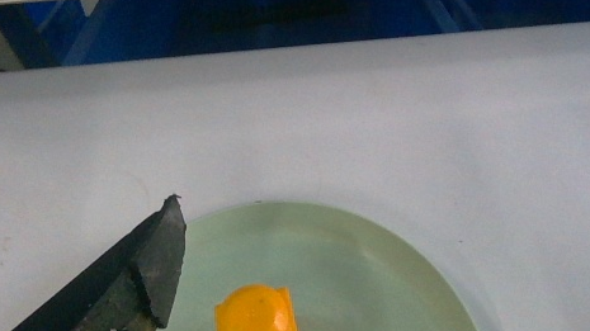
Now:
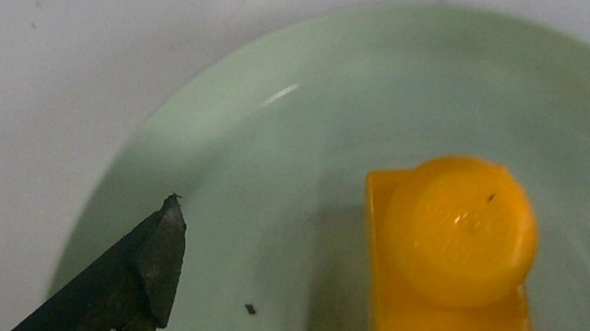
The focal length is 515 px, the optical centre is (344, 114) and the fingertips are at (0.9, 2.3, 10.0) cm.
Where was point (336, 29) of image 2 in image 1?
[202, 228]
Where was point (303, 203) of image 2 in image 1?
out of view
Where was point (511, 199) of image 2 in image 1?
[271, 298]
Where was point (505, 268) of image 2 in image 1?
out of view
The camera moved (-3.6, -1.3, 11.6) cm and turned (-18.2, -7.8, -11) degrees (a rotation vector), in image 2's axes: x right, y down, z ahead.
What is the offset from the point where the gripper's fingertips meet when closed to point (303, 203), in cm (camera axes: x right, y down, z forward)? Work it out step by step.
Match in image 1: out of view, so can't triangulate
Estimated depth ≈ 14.1 cm
Right of the camera = (x - centre x) × depth / focal length = (303 - 344) × 14.1 / 515 = -1.1 cm
Down from the camera = (y - centre y) × depth / focal length = (203 - 114) × 14.1 / 515 = 2.4 cm
From the fingertips = (right, down, depth) - fingertips = (-1.1, 2.4, 14.1) - (0.9, 2.3, 10.0) = (-2.0, 0.1, 4.1) cm
If I closed now, would that point be between the fingertips? no
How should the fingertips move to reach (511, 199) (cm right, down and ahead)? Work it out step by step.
Match in image 1: (271, 298)
Lens distortion: small
Corrected for the turn = (271, 298) rotated by (18.2, 7.8, 11) degrees = (327, 117)
Disparity in x = 327 - 511 = -184 px
Pixels from centre = 327 - 344 = -17 px
Depth = (focal length × move right - pixels from centre × move ahead) / disparity = (515 × (-3.6) - (-17) × 11.6) / (-184) = (-1854 - (-197.2)) / (-184) = -1656.8 / (-184) = 9.0 cm
Right of the camera = (x - centre x) × depth / focal length = (511 - 344) × 9.0 / 515 = 2.9 cm
Down from the camera = (y - centre y) × depth / focal length = (199 - 114) × 9.0 / 515 = 1.5 cm
From the fingertips = (right, down, depth) - fingertips = (2.9, 1.5, 9.0) - (0.9, 2.3, 10.0) = (2.0, -0.8, -1.0) cm
If I closed now, would that point be between the fingertips? maybe
